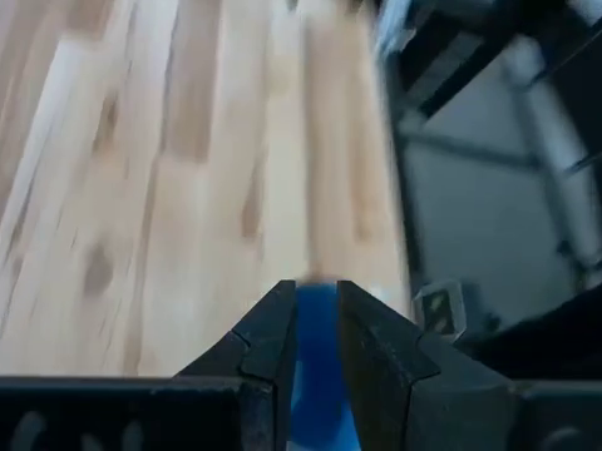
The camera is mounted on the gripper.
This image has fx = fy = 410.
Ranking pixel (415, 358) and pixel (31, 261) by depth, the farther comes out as pixel (31, 261).
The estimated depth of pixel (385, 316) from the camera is 8.3 centimeters.
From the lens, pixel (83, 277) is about 26.4 centimeters away.
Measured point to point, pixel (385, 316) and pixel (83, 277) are 24.4 centimeters apart.
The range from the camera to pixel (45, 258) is 26.0 centimeters.
